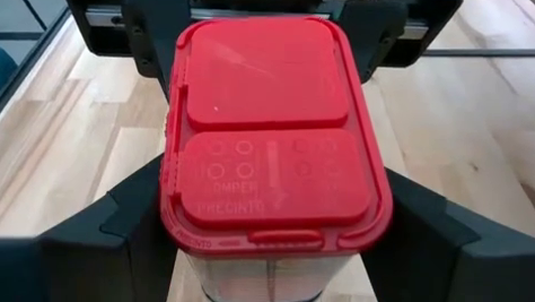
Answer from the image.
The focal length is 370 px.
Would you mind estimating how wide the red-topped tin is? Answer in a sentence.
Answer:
The real width of the red-topped tin is roughly 47 millimeters.
